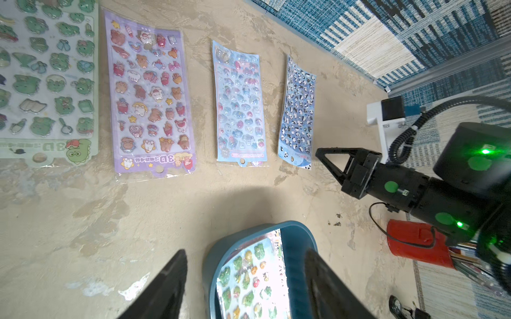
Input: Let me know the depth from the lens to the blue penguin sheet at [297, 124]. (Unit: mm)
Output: 367 mm.
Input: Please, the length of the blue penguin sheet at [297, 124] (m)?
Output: 0.211 m.
